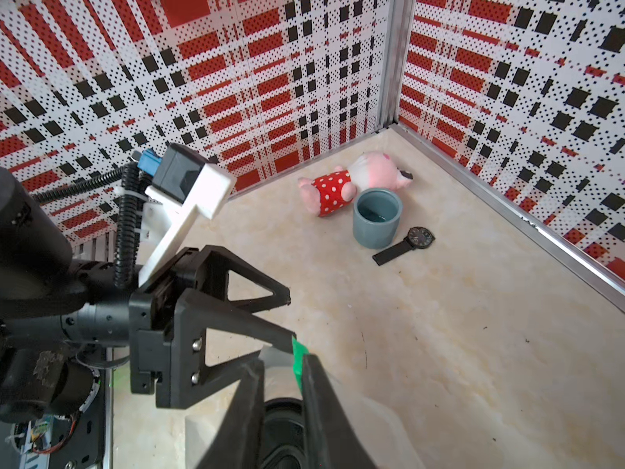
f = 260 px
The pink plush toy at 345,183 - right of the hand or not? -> Yes.
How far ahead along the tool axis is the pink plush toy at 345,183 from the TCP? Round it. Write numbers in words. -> Forty-one centimetres.
